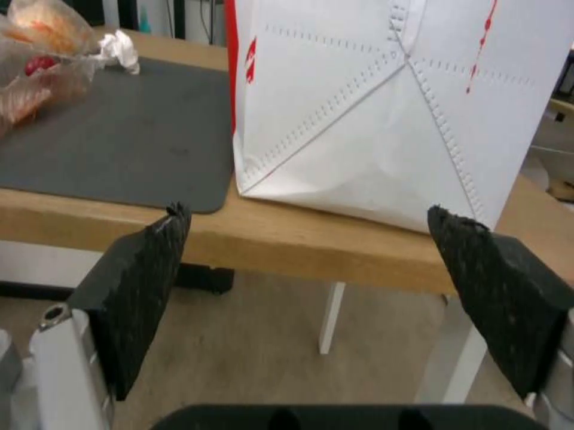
depth from camera for point [549, 325]
Answer in centimeters. Digits only.
=> 7.3
depth from camera for point [284, 233]
Answer in centimeters. Digits only.
=> 20.9
depth from camera for point [522, 312]
Answer in centimeters. Digits only.
=> 8.1
depth from camera for point [322, 157]
Answer in centimeters. Digits only.
=> 21.1
depth from camera for point [494, 391]
Answer in centimeters. Digits only.
=> 113.0
depth from camera for point [73, 143]
Answer in centimeters. Digits only.
=> 25.7
